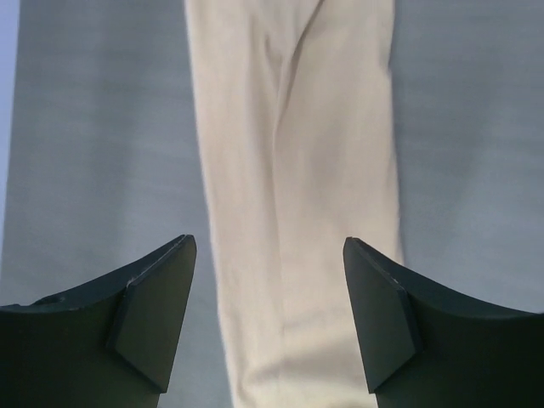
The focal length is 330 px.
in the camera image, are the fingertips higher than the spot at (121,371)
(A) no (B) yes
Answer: B
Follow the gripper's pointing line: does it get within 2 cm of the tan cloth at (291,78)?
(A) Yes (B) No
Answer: B
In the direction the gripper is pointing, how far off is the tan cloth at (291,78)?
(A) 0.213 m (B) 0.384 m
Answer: A
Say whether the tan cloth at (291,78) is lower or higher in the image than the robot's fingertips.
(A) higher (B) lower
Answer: A
